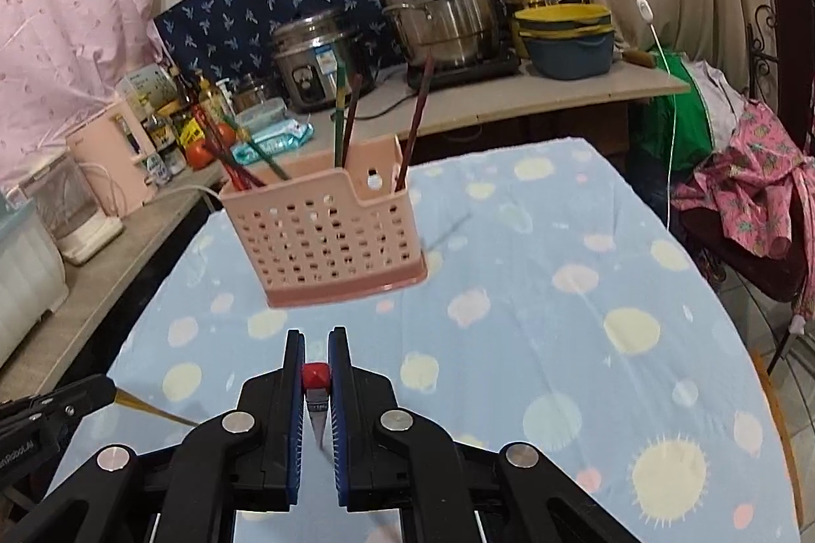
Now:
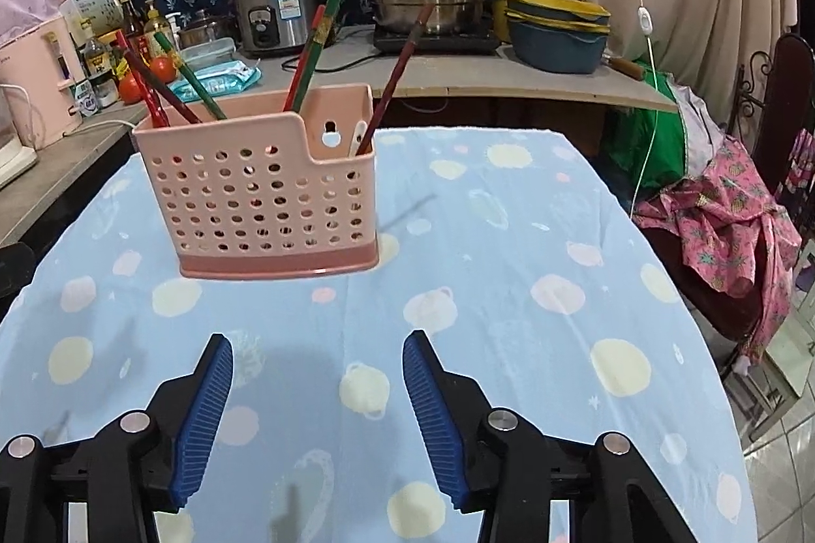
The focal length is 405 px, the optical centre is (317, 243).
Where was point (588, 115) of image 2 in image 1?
[611, 113]
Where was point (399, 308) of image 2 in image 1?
[444, 308]
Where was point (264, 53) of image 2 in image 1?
[313, 107]
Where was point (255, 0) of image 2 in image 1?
[295, 60]
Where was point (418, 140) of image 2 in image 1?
[455, 168]
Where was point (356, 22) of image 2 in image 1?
[392, 63]
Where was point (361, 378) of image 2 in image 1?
[417, 363]
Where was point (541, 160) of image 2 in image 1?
[561, 167]
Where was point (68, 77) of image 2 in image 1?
[139, 152]
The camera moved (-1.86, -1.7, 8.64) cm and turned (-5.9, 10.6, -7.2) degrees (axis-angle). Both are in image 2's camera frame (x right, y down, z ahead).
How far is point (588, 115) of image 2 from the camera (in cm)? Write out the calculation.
In image 1: (611, 113)
Lens distortion: too large to triangulate
Depth ~ 68.6 cm
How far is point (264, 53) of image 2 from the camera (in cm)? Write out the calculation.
In image 1: (313, 107)
Lens distortion: too large to triangulate
Depth ~ 91.4 cm
